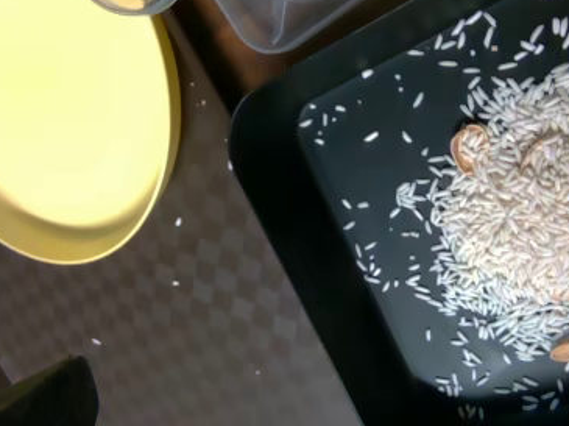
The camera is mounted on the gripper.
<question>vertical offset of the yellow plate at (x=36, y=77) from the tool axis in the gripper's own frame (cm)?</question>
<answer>You'd move 2.8 cm up.</answer>
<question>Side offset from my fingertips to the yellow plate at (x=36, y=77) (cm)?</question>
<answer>My estimate is 16.2 cm to the left.</answer>
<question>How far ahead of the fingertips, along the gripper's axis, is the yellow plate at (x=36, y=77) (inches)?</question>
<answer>I'd say 7.9 in.</answer>
